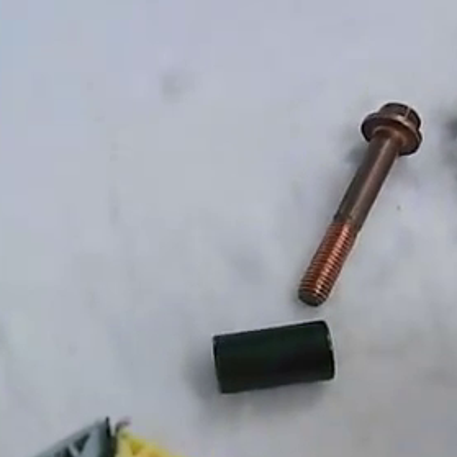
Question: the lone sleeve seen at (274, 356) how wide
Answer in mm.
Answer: 17

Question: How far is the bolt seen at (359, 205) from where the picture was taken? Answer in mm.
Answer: 233

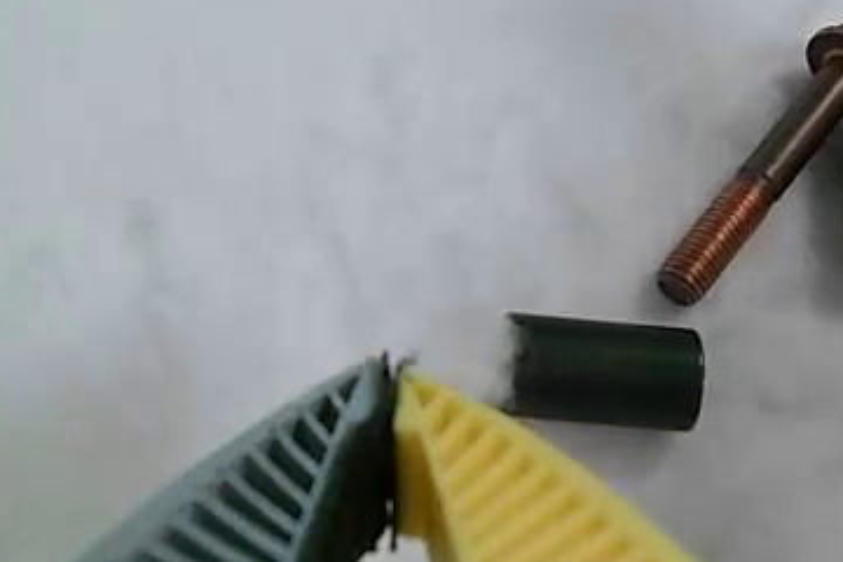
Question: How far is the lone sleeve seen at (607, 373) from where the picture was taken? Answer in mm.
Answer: 177

